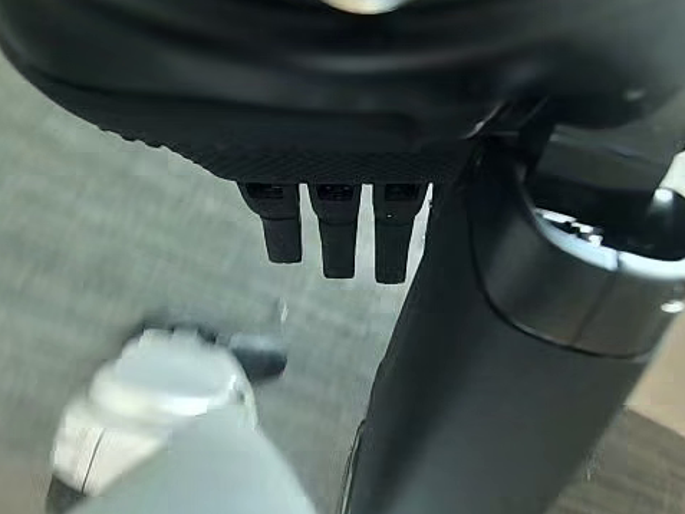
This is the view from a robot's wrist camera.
Depth check: is the spot at (x=376, y=158) in front of the spot at (x=6, y=201) from the camera's point of view?
A: Yes
B: No
Answer:
A: Yes
Can you estimate how far the spot at (x=376, y=158) is from the spot at (x=46, y=59)?
A: 3 cm
B: 5 cm
C: 10 cm
D: 2 cm
Answer:
B: 5 cm
Is the spot at (x=430, y=418) in front of the spot at (x=46, y=59), as seen from the camera?
A: No
B: Yes
Answer:
A: No
